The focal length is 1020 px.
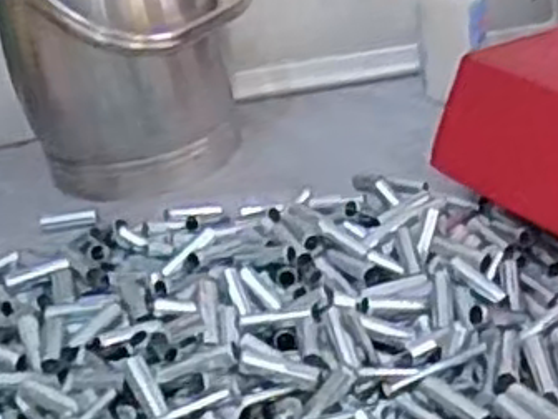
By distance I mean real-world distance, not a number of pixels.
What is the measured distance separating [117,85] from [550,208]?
1.070 feet

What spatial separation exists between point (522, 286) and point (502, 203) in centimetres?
8.5

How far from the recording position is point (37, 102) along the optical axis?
0.779m

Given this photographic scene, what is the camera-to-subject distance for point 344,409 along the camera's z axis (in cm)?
48.8

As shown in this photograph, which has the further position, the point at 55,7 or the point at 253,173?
the point at 253,173

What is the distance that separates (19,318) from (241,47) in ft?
1.371

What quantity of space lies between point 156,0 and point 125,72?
0.058 m

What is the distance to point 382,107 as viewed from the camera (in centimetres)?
84.5

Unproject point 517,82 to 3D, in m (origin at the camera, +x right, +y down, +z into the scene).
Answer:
(0.153, -0.082, 0.638)

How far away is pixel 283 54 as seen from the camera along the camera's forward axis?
95.3cm

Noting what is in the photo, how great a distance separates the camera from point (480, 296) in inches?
21.86

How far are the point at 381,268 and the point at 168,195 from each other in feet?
0.750

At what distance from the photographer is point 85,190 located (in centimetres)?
81.3

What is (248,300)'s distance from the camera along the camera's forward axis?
57.5cm

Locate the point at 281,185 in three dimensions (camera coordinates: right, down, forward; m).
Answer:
(0.003, -0.019, 0.790)

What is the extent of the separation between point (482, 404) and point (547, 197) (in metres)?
0.189

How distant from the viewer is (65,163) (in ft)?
2.674

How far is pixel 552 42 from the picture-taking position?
26.65 inches

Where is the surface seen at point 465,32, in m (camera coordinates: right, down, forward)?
(0.153, -0.145, 0.821)
